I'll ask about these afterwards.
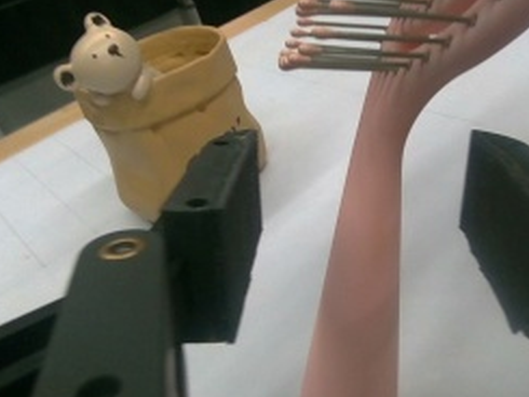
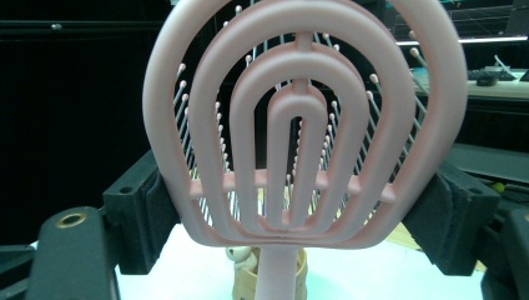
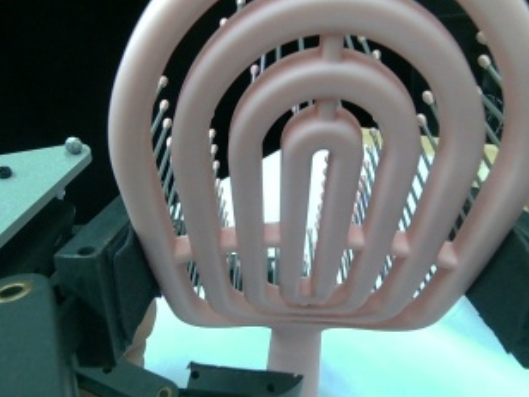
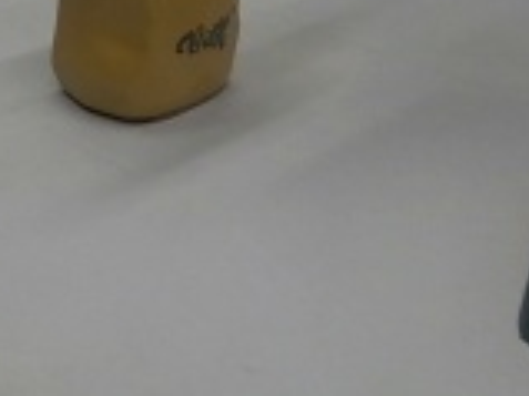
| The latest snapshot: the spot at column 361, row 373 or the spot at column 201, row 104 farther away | The spot at column 201, row 104. |
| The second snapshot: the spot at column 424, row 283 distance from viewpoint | 32.7 cm. |
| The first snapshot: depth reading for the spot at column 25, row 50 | 160.3 cm. |
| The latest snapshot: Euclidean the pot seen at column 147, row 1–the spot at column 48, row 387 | 16.1 cm. |
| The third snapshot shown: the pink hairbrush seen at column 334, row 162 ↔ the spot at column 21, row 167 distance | 12.2 cm. |
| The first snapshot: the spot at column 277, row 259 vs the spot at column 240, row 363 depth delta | 3.7 cm. |
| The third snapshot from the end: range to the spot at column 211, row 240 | 9.1 cm. |
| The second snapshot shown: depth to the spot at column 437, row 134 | 6.5 cm. |
